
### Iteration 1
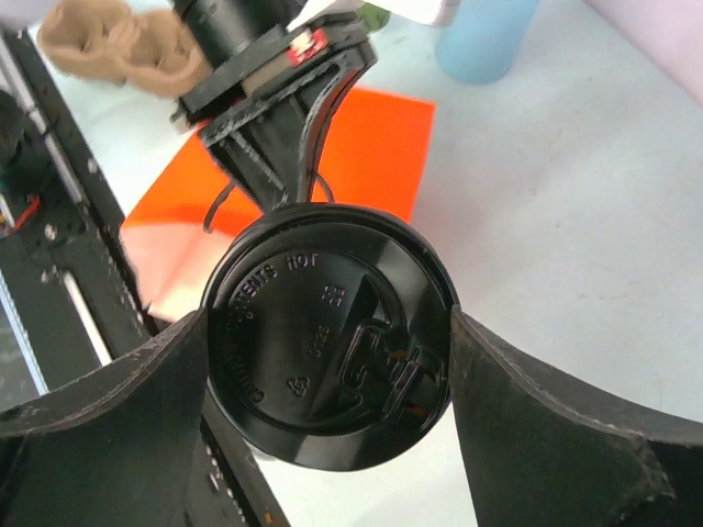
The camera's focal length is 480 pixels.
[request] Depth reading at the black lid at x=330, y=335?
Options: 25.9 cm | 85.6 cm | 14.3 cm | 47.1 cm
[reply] 14.3 cm
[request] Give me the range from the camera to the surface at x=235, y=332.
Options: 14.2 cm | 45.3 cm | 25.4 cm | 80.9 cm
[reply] 14.2 cm
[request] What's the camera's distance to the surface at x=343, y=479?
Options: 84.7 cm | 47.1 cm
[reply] 47.1 cm

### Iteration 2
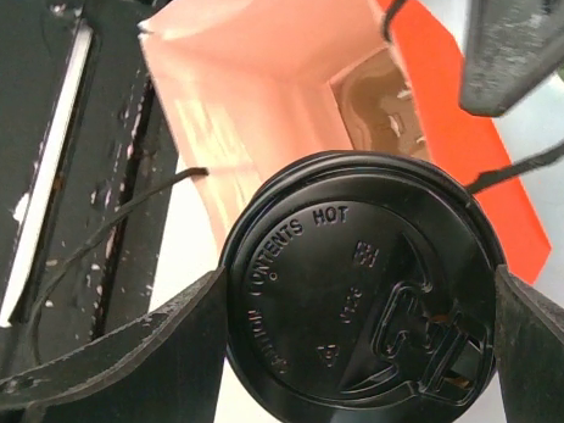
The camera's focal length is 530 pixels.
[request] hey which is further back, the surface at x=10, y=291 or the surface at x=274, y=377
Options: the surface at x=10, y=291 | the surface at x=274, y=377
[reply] the surface at x=10, y=291
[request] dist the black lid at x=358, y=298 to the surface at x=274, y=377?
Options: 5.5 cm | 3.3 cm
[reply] 3.3 cm
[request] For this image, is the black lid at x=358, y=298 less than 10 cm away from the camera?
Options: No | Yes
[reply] No
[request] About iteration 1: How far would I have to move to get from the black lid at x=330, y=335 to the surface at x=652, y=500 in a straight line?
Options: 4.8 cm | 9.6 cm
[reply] 9.6 cm

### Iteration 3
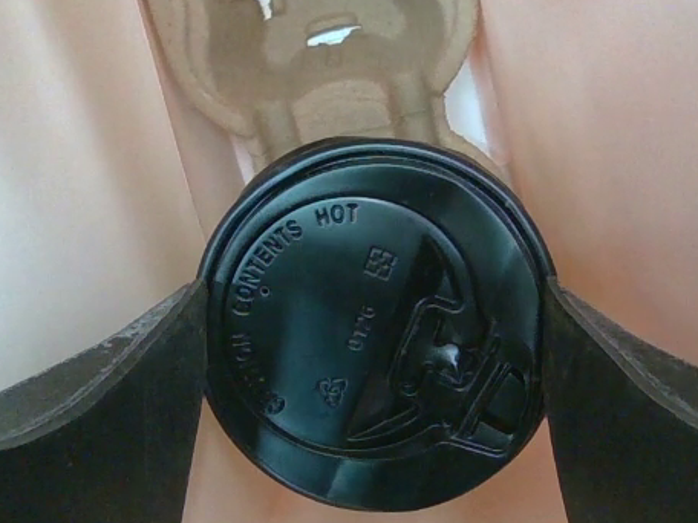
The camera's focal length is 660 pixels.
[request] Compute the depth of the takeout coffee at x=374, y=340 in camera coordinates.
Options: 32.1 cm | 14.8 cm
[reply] 14.8 cm
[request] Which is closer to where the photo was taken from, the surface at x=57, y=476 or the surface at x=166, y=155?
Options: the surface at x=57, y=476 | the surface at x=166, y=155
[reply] the surface at x=57, y=476
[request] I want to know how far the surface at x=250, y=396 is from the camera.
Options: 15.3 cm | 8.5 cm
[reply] 15.3 cm
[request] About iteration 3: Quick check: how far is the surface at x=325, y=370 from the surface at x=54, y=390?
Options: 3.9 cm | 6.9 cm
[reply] 6.9 cm

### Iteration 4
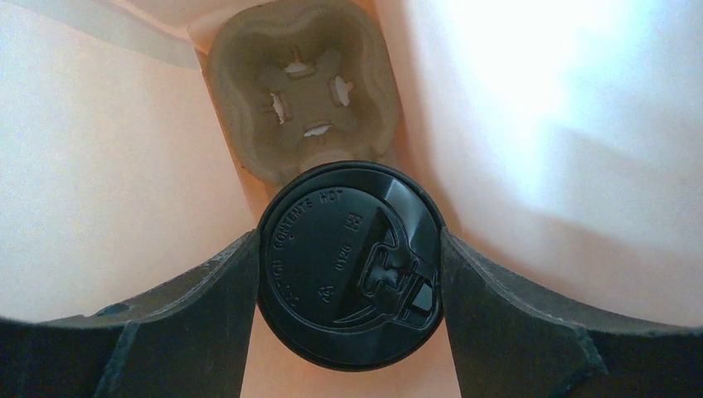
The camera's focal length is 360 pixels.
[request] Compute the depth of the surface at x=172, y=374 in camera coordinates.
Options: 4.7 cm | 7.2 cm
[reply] 7.2 cm
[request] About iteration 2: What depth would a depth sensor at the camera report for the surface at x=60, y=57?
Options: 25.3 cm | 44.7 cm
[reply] 44.7 cm
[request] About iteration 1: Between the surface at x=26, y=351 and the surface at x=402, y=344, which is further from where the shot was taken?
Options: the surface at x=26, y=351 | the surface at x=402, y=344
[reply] the surface at x=26, y=351
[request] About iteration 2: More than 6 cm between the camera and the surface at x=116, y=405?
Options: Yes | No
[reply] Yes
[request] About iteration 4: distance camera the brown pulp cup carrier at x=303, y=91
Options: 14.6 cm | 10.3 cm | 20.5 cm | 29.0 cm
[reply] 20.5 cm
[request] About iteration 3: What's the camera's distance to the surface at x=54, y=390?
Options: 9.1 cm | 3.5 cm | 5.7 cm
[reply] 9.1 cm
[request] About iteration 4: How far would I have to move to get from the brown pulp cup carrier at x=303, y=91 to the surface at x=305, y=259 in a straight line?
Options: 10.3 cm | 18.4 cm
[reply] 10.3 cm
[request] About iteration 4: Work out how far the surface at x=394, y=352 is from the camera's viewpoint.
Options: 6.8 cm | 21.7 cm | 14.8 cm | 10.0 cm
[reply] 14.8 cm
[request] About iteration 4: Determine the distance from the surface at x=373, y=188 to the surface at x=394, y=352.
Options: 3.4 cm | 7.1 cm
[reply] 7.1 cm
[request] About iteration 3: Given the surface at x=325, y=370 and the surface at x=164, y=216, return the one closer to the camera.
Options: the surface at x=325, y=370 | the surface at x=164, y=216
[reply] the surface at x=325, y=370
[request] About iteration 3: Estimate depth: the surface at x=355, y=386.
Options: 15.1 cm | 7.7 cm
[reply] 15.1 cm
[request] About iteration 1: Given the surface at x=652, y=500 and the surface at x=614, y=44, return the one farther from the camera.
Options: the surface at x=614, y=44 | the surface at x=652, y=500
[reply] the surface at x=614, y=44
